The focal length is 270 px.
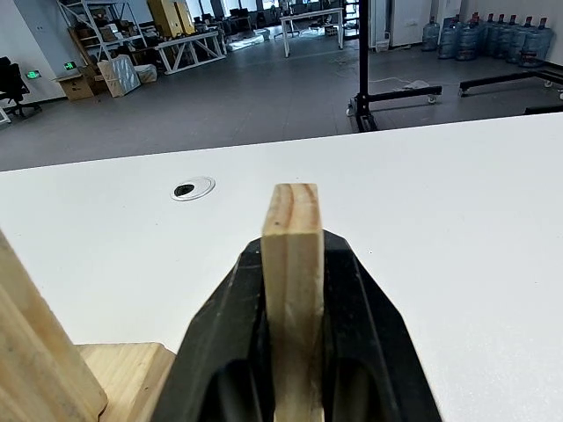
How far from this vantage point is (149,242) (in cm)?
27.8

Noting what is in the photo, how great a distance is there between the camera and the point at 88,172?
43.2cm

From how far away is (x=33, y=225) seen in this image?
334mm

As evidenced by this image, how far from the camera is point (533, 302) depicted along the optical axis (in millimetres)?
176

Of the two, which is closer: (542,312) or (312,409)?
(312,409)

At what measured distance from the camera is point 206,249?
0.847 feet

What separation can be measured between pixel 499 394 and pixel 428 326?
0.153 feet

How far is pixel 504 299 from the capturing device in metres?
0.181

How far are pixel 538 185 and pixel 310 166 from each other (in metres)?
0.238

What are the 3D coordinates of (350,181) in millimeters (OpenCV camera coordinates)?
(70, -50, 311)

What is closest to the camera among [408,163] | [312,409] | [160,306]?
[312,409]

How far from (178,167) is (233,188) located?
4.88 inches

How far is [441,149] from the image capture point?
1.106ft

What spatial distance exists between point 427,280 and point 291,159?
0.787 feet

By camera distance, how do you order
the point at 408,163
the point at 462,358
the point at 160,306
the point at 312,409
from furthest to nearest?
the point at 408,163 > the point at 160,306 > the point at 462,358 > the point at 312,409

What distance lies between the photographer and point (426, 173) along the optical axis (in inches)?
11.91

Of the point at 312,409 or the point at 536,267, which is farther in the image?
the point at 536,267

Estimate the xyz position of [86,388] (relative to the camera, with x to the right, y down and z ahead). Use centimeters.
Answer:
(-8.0, 6.4, 10.4)

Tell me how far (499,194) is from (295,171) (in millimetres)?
218

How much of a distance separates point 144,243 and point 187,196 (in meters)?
0.083

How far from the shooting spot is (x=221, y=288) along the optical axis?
0.212ft

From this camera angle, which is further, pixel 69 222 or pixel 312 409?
pixel 69 222

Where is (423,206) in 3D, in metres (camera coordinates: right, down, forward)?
(0.129, -0.018, 0.262)
